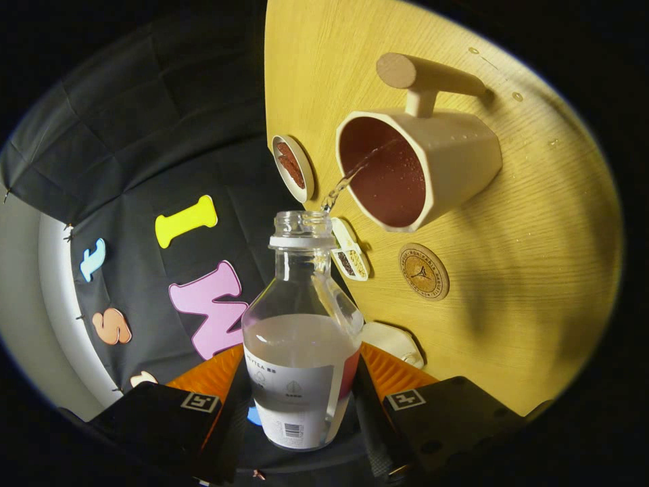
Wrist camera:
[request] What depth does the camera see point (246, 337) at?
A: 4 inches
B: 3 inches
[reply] A
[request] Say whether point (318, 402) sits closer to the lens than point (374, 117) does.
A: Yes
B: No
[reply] A
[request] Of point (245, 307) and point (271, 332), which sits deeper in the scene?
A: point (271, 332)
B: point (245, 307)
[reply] B
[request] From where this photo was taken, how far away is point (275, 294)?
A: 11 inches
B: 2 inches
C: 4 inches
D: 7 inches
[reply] C
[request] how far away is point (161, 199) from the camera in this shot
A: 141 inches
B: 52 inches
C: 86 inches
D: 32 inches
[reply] D
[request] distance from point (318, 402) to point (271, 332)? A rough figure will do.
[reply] 2 inches
